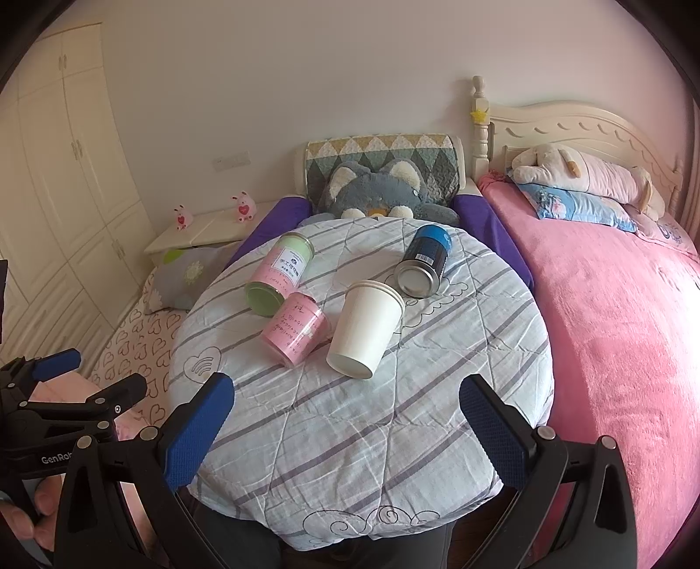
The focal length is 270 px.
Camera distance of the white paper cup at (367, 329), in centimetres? 27.7 centimetres
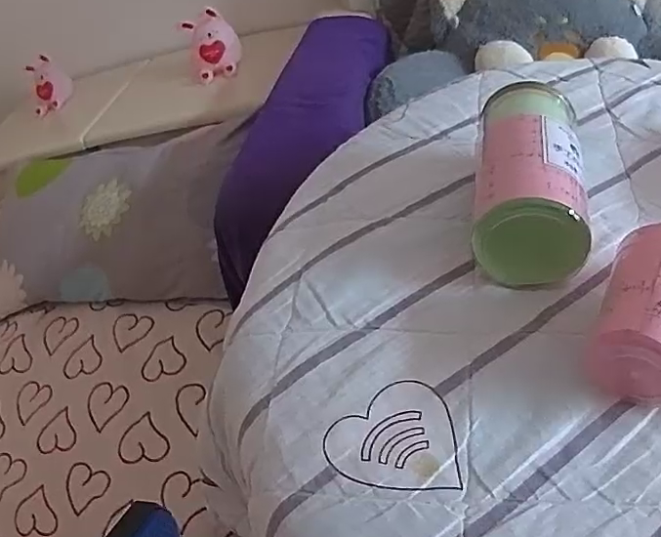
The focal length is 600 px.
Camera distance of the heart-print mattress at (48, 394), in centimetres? 98.2 centimetres
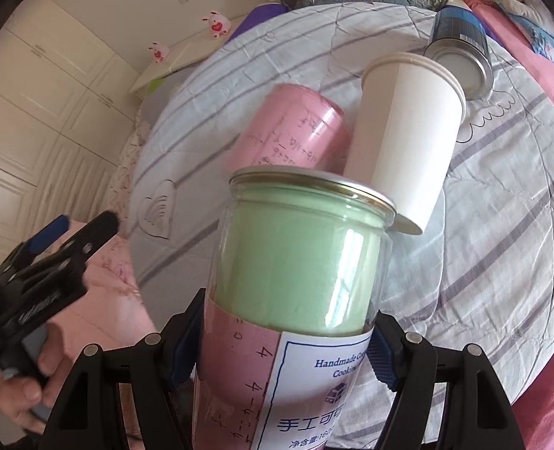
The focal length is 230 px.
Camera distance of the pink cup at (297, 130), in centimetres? 11.9 centimetres
